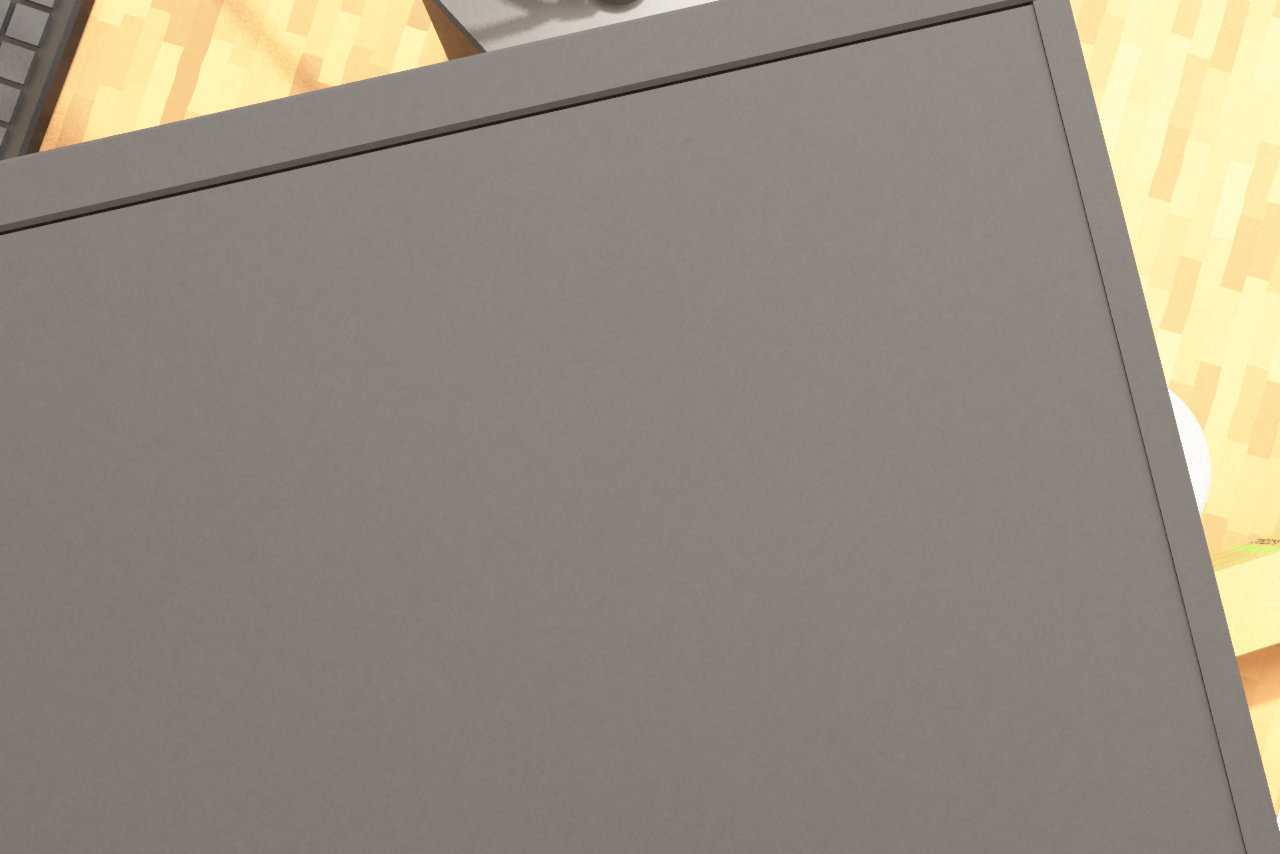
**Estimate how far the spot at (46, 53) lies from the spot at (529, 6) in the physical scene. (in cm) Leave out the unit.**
24.6

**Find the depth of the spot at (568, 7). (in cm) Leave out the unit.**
50.0

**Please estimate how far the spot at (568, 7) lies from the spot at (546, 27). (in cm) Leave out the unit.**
1.2

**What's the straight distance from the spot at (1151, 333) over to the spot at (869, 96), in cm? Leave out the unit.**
7.2

